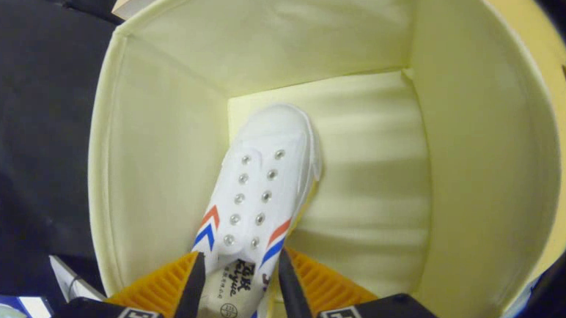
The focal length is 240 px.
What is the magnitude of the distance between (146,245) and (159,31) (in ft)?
0.539

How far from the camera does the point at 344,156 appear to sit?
187 millimetres

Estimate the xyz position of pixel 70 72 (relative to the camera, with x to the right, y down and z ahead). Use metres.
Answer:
(-0.616, -0.307, 0.437)

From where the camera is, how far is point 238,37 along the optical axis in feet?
0.462

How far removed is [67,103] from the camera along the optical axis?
0.454 m

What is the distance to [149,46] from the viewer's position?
132 mm

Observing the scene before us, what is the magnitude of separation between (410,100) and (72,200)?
84.4 centimetres

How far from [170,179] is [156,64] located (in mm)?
99

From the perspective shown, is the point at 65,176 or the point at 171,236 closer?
the point at 171,236

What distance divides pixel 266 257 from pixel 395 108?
0.162 meters

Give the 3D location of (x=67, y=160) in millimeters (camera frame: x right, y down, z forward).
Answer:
(-632, 6, 484)

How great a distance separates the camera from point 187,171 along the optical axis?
6.52 inches

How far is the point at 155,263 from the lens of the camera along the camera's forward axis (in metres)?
0.124

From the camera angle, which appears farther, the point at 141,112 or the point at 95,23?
the point at 95,23

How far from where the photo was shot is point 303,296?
88 mm

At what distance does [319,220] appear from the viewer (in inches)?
7.21

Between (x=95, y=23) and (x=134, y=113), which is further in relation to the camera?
(x=95, y=23)
